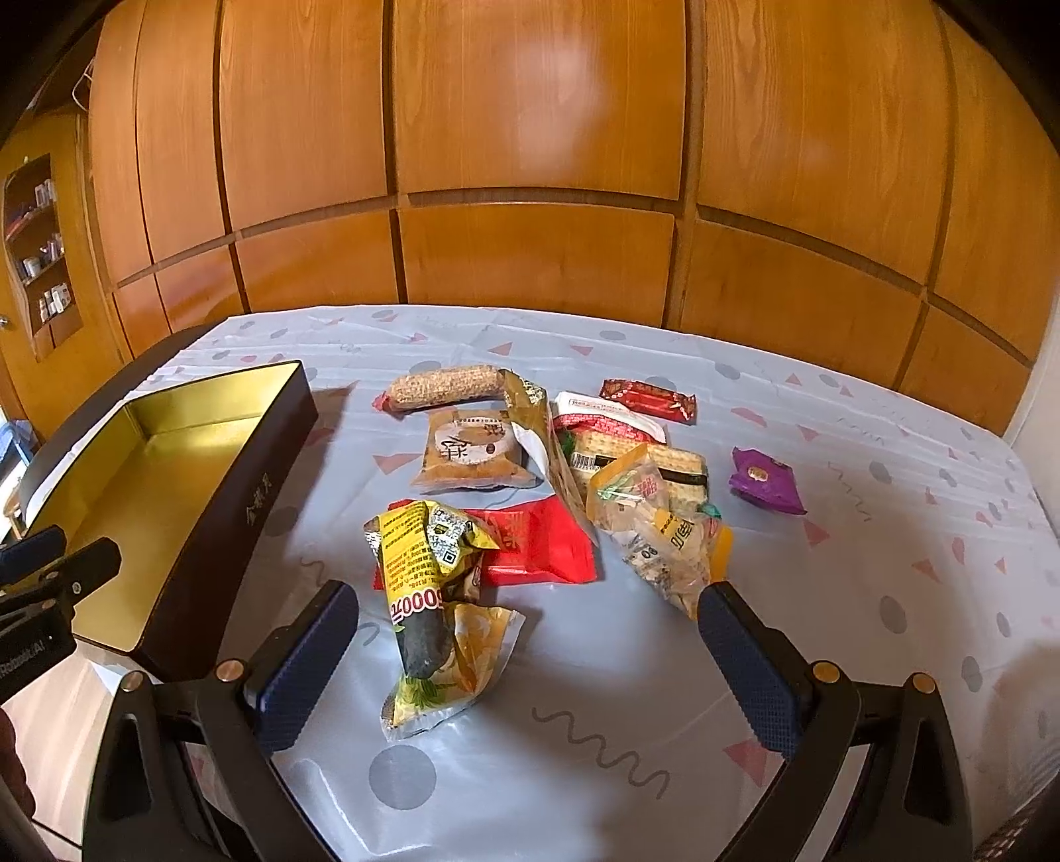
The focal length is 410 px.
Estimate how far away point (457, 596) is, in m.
0.176
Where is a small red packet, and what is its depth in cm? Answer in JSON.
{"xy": [650, 398], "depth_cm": 32.1}
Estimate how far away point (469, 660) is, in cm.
15.0
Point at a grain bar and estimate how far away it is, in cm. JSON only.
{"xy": [444, 388], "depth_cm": 31.3}
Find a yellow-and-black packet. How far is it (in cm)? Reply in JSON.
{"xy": [431, 597], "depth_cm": 16.1}
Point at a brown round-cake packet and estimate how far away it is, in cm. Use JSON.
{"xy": [471, 455], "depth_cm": 24.9}
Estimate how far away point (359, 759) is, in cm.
13.2
